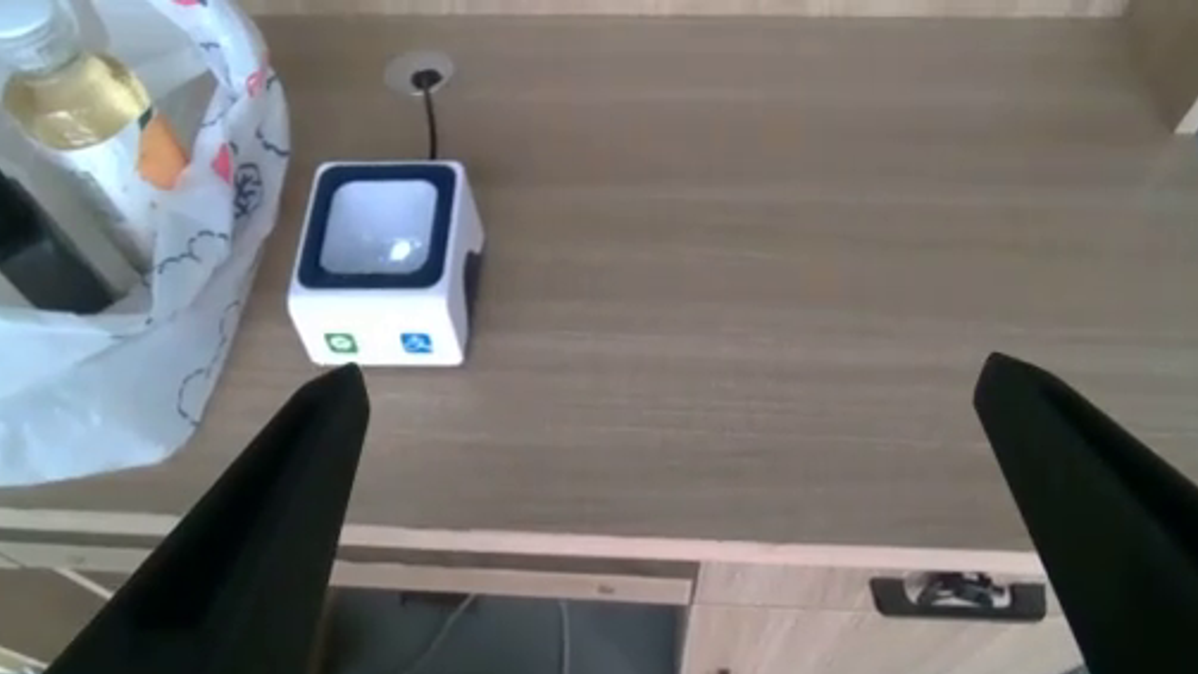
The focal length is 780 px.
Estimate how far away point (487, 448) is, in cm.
43.7
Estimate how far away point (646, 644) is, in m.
1.061
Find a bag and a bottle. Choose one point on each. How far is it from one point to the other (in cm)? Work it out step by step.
Bag: pixel (15, 394), depth ≈ 39.1 cm
Bottle: pixel (72, 96), depth ≈ 40.2 cm
Gap in the image plane ≈ 15.7 cm
Depth gap = 40.2 - 39.1 = 1.1 cm
Total distance = √(gap in the image plane² + depth gap²) = √(15.7² + 1.1²) = 15.7 cm
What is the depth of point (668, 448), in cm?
43.5
